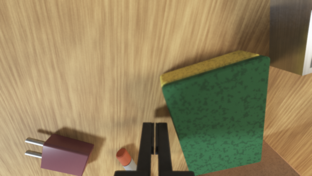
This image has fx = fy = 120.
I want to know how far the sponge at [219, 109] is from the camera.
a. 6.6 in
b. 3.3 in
b
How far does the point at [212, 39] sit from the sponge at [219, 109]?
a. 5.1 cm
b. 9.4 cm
a
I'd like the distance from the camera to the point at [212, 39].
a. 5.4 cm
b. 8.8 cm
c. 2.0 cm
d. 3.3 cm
b
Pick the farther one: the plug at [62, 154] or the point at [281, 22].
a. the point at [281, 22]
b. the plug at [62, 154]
b
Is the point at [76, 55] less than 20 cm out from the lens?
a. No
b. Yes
b
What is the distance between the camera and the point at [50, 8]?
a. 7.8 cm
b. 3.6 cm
a
